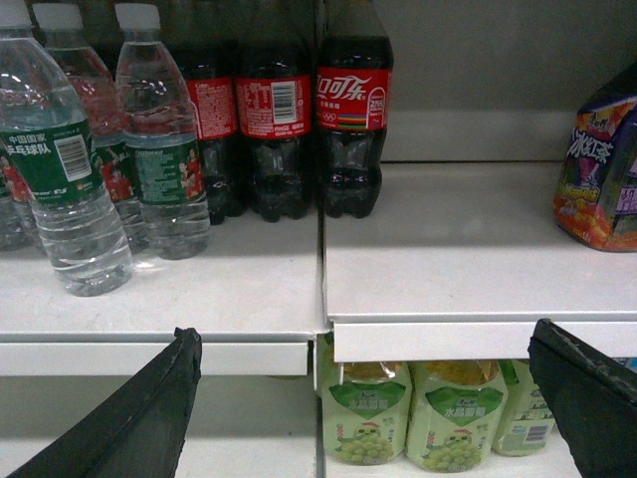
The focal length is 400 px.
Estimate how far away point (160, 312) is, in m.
0.337
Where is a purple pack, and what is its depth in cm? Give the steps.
Position in the image: (602, 169)
Endpoints: (594, 94), (594, 248)
Apparent size = 248 - 94 = 154 px
Real size ~ 15.1 cm
Distance from the camera = focal length * real size / apparent size = 400 * 15.1 / 154 = 39.2 cm
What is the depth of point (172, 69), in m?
0.336
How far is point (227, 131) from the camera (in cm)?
42.0
